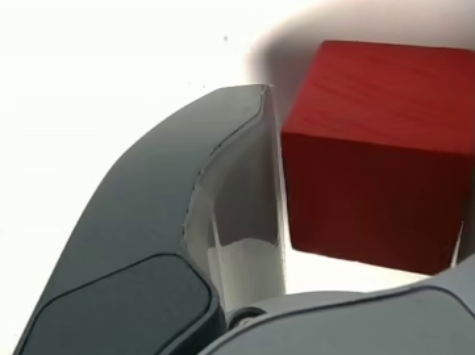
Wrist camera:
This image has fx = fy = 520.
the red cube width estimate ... 3.8cm.
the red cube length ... 5.4cm.
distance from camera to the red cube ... 10.1cm.
